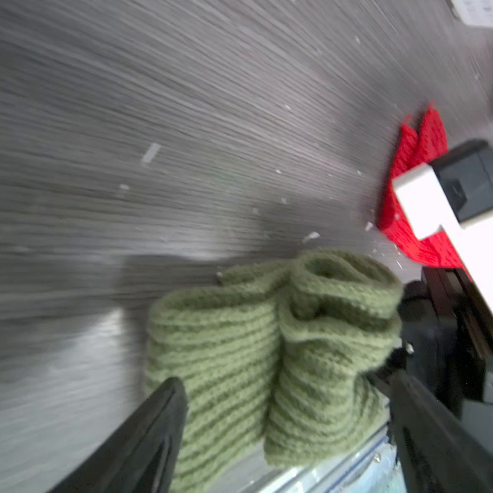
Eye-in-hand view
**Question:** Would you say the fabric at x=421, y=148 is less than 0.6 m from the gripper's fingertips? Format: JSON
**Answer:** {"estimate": true}

